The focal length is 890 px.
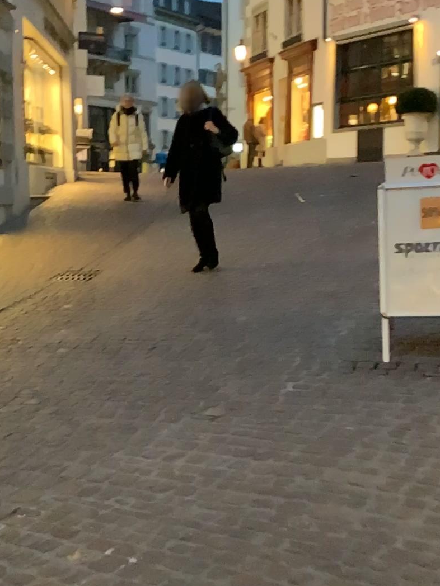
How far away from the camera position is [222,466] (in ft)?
11.4

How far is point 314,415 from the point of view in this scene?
12.9ft

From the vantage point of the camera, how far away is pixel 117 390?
177 inches

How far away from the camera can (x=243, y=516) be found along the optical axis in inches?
118

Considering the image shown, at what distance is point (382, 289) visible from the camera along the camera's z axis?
4734 millimetres

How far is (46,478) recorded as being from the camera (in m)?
3.48

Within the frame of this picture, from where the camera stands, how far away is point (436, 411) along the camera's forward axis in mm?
3886

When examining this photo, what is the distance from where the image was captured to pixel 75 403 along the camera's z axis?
14.3ft
